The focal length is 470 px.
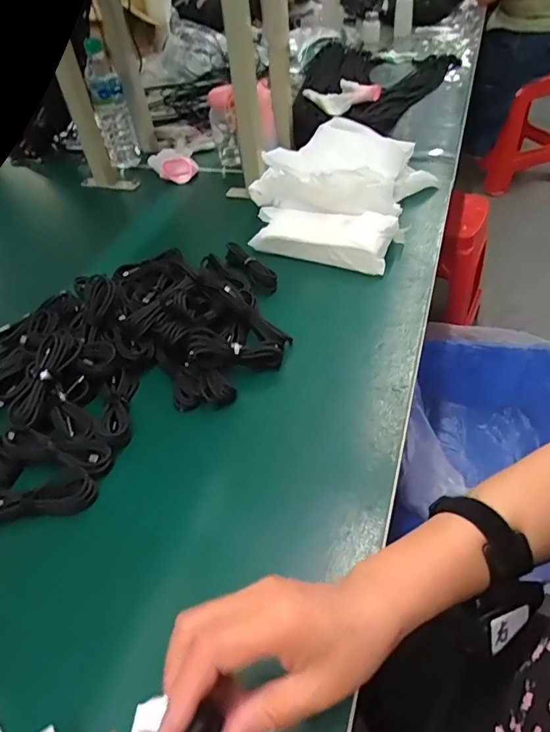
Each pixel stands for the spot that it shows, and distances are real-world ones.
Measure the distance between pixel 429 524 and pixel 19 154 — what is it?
44.92 inches

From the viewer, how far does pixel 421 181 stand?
0.80 meters

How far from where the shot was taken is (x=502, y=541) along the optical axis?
316 mm

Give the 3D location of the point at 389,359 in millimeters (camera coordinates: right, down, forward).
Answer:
(130, -7, 540)

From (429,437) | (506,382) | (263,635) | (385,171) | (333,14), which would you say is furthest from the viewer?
(333,14)

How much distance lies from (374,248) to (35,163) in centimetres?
82.8

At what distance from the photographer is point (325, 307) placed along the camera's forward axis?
2.017 feet

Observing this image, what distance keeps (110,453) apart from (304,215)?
0.44 meters

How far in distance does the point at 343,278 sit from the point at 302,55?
3.187ft

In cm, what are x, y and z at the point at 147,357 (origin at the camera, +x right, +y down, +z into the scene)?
(-15.3, -1.0, 56.6)

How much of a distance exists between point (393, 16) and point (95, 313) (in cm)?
143.9

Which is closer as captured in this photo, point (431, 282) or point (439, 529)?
point (439, 529)

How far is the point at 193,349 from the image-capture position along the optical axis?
1.705ft

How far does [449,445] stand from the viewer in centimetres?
131.7

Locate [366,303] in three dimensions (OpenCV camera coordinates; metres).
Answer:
(0.119, -0.081, 0.621)

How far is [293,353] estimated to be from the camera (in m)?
0.57

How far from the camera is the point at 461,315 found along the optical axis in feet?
4.92

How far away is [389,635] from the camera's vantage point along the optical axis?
0.27 m

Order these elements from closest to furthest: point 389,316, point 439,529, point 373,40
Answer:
point 439,529
point 389,316
point 373,40

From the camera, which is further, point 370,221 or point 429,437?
point 429,437

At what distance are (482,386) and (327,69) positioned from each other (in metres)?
0.94

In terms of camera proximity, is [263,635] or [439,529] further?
[439,529]

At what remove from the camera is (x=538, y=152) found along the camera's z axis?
2171 millimetres
